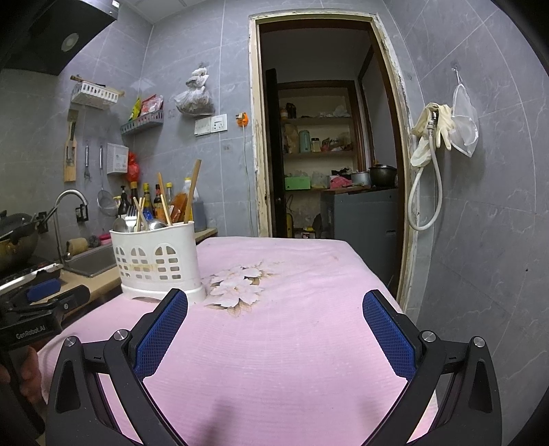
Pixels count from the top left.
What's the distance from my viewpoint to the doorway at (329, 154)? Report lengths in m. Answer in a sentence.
The camera sees the doorway at (329, 154) at a depth of 2.077 metres.
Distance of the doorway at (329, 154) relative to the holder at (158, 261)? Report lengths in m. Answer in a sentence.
The segment joining the holder at (158, 261) and the doorway at (329, 154) has a length of 2.120 metres.
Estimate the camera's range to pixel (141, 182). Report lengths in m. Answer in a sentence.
Seen from the camera, pixel (141, 182) lies at a depth of 1.023 metres.
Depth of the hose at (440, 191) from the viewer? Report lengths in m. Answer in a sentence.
The depth at the hose at (440, 191) is 0.664 metres.
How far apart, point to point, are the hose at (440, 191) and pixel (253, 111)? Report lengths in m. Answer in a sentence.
The 3D distance between the hose at (440, 191) and pixel (253, 111) comes to 0.899 metres.
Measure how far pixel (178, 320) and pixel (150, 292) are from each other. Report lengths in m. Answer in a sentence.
The Euclidean distance from pixel (178, 320) to pixel (150, 292) measures 0.267 metres.
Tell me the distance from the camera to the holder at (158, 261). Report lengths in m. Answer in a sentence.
In this image, the depth of the holder at (158, 261) is roughly 0.294 metres.
